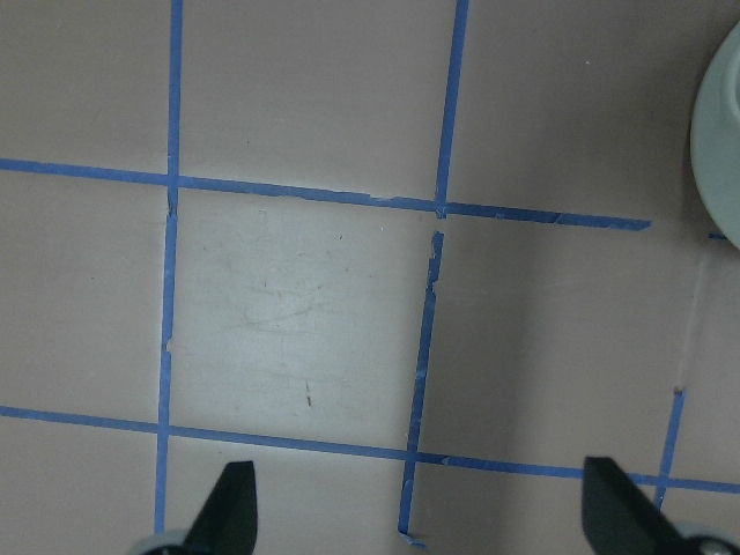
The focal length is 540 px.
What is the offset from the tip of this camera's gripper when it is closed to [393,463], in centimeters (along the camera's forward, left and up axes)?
(35.0, -0.7, -11.7)

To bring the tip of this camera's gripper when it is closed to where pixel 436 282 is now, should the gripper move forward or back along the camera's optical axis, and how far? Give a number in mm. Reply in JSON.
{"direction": "forward", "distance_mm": 319}

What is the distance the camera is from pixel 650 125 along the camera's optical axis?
45.1 cm

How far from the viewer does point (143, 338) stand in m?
0.50

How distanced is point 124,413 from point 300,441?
0.17 meters

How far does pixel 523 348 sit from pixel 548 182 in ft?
0.49

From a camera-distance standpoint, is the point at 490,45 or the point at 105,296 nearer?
the point at 490,45

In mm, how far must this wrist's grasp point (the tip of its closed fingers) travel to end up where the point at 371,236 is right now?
328

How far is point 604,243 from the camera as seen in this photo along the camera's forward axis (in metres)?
0.47

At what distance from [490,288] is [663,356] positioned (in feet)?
0.55

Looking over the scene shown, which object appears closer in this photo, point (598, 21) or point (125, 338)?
point (598, 21)

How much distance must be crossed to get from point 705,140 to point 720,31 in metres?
0.10

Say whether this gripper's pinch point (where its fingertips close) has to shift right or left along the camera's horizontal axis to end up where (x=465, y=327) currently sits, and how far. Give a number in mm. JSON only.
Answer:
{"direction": "right", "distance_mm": 71}

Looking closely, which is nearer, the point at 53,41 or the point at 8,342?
the point at 53,41

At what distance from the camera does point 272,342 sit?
19.44 inches

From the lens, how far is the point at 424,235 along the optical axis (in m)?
0.47

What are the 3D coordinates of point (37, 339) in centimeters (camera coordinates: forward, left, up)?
(50.0, 31.4, -5.6)

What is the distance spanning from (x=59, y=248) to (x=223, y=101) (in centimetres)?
20.1

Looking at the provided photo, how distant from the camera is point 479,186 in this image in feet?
1.52

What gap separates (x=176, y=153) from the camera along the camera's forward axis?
1.533 ft

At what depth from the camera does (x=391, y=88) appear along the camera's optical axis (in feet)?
1.48

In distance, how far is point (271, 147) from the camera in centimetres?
46.4

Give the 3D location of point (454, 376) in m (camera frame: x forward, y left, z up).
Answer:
(0.494, -0.075, -0.089)

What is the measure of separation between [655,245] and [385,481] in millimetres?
327

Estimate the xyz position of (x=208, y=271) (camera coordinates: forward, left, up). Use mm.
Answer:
(484, 148, 8)
